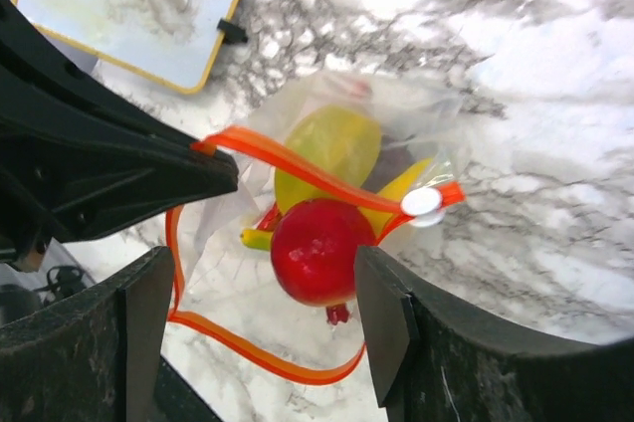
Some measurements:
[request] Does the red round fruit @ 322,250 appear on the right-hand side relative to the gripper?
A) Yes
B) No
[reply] A
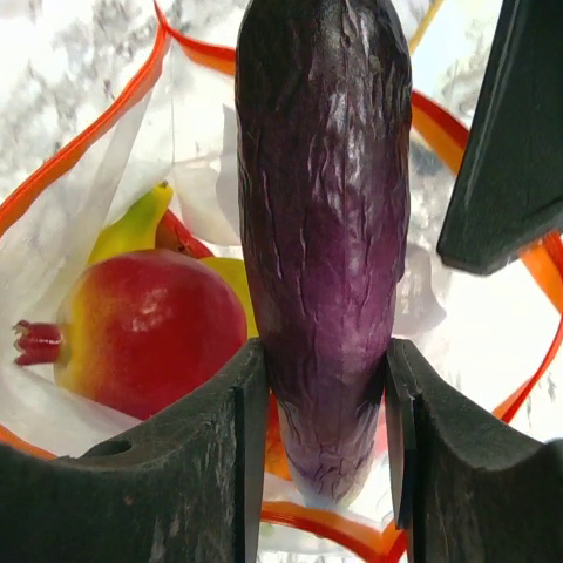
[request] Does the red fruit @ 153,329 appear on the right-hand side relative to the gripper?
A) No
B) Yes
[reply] A
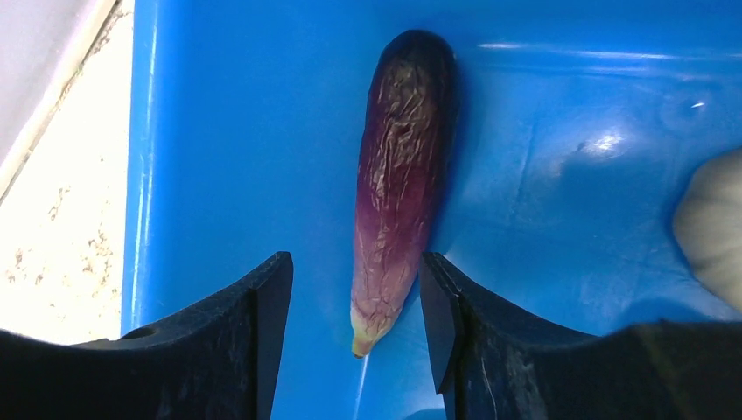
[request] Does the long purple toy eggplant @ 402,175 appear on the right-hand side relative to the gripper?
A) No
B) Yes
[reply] B
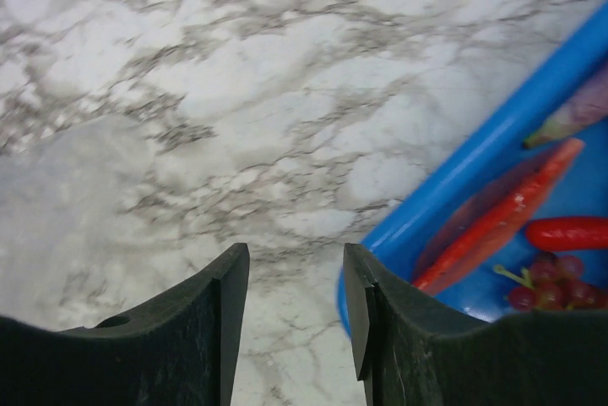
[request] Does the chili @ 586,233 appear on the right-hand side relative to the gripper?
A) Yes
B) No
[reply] A
